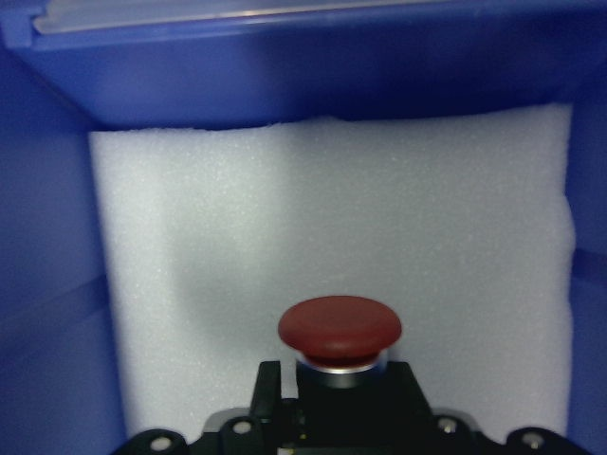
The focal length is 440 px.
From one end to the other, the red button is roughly 0.039 m.
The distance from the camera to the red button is 0.137 m.
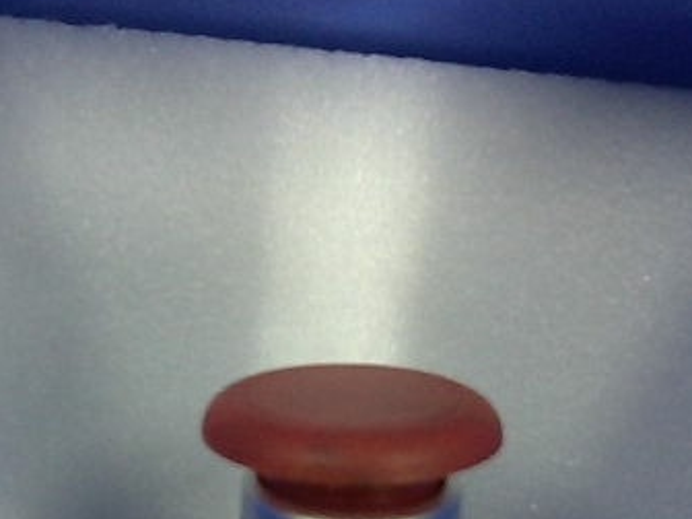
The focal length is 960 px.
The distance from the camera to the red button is 0.129 m.
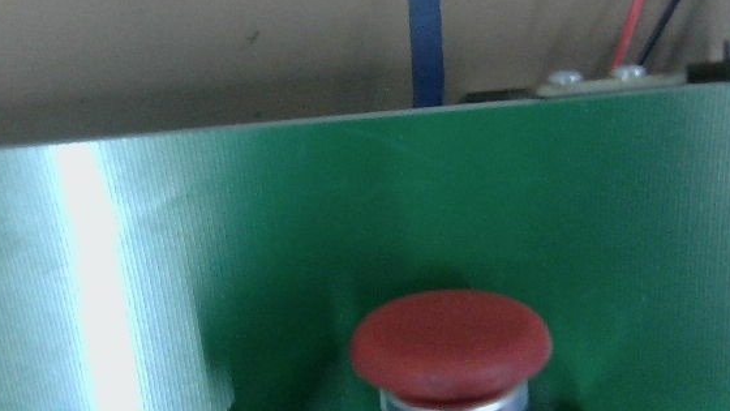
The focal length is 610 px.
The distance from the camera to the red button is 0.120 m.
